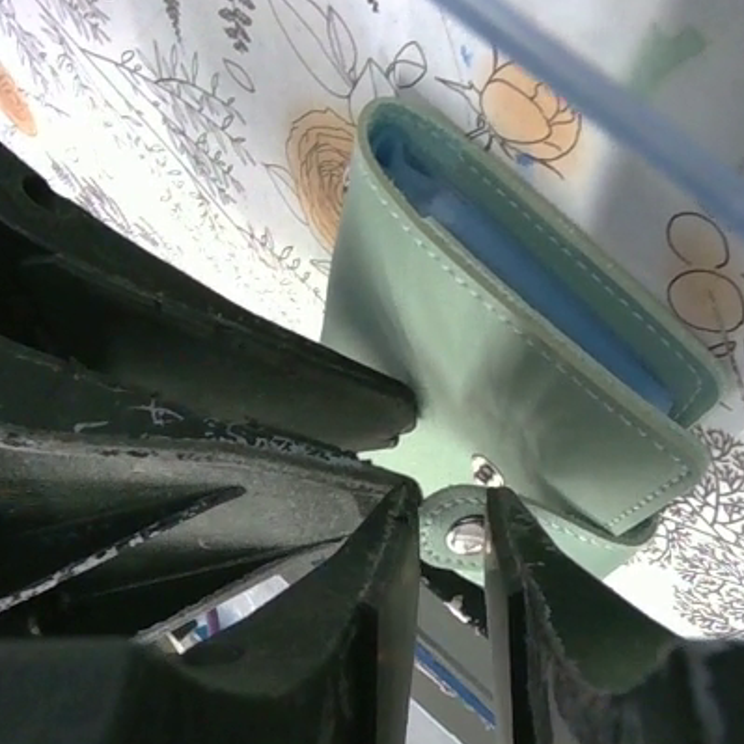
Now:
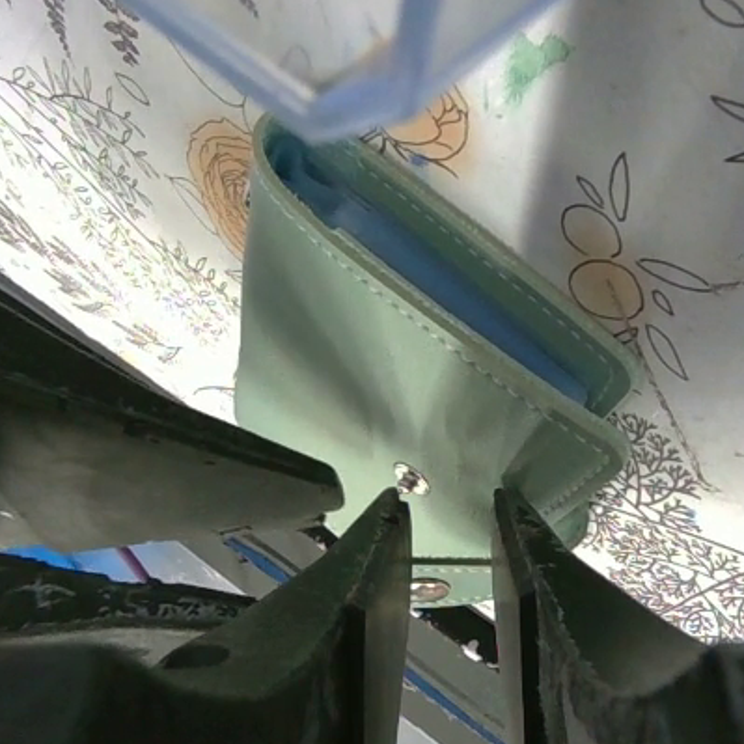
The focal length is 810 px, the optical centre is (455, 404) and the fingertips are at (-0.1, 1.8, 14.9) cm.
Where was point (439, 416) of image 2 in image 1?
[516, 413]
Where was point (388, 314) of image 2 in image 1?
[472, 306]
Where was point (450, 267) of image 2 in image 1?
[542, 266]
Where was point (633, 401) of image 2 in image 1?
[720, 416]
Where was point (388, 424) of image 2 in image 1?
[464, 416]
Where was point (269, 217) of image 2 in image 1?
[363, 201]
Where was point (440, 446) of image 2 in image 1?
[517, 443]
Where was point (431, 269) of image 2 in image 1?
[522, 266]
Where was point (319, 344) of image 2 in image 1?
[399, 333]
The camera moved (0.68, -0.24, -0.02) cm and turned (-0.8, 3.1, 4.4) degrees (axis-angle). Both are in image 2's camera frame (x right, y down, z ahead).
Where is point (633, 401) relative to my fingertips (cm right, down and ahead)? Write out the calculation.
In image 1: (720, 416)
Lens distortion: small
With the camera's turn undone = (720, 416) rotated by (0.8, -3.1, -4.4) degrees = (672, 386)
Disparity in x = 672 - 633 = 39 px
Pixels from centre = 672 - 455 = 217 px
Depth = (focal length × move right - pixels from centre × move ahead) / disparity = (810 × 0.68 - 217 × (-0.02)) / 39 = (550.8 - (-4.34)) / 39 = 555.14 / 39 = 14.2 cm
Right of the camera = (x - centre x) × depth / focal length = (633 - 455) × 14.2 / 810 = 3.1 cm
Down from the camera = (y - centre y) × depth / focal length = (401 - 404) × 14.2 / 810 = -0.1 cm
From the fingertips = (right, down, depth) - fingertips = (3.1, -0.1, 14.2) - (-0.1, 1.8, 14.9) = (3.2, -1.9, -0.7) cm
If I closed now, would that point be between the fingertips? maybe
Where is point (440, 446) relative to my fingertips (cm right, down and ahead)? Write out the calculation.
In image 1: (517, 443)
Lens distortion: small
With the camera's turn undone = (517, 443) rotated by (0.8, -3.1, -4.4) degrees = (475, 428)
Disparity in x = 475 - 440 = 35 px
Pixels from centre = 475 - 455 = 20 px
Depth = (focal length × move right - pixels from centre × move ahead) / disparity = (810 × 0.68 - 20 × (-0.02)) / 35 = (550.8 - (-0.4)) / 35 = 551.2 / 35 = 15.7 cm
Right of the camera = (x - centre x) × depth / focal length = (440 - 455) × 15.7 / 810 = -0.3 cm
Down from the camera = (y - centre y) × depth / focal length = (446 - 404) × 15.7 / 810 = 0.8 cm
From the fingertips = (right, down, depth) - fingertips = (-0.3, 0.8, 15.7) - (-0.1, 1.8, 14.9) = (-0.2, -1.0, 0.8) cm
If I closed now, would that point be between the fingertips? maybe
